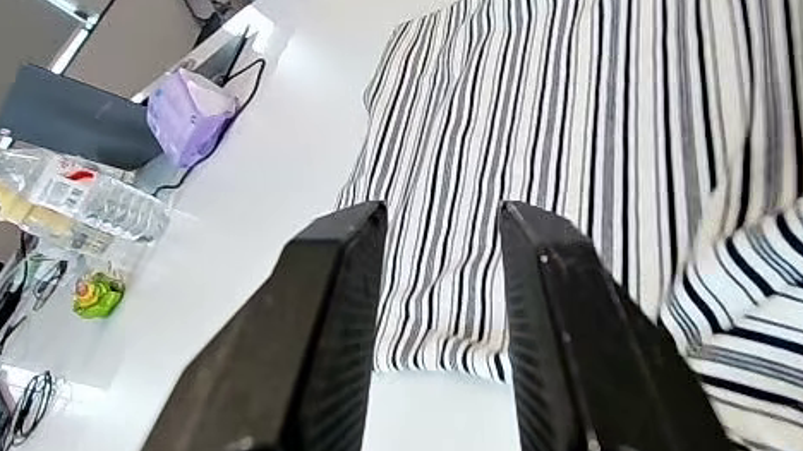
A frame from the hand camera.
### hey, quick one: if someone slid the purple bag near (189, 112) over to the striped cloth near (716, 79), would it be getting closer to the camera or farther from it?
closer

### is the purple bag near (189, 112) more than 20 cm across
no

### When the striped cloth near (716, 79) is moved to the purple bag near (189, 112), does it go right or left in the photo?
left

